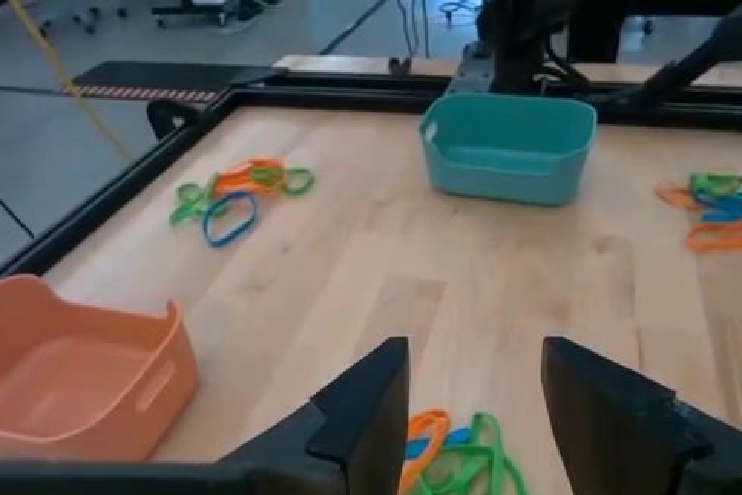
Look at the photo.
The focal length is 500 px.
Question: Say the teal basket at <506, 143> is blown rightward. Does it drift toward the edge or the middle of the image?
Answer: The edge.

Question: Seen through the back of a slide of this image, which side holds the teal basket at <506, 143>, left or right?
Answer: Left.

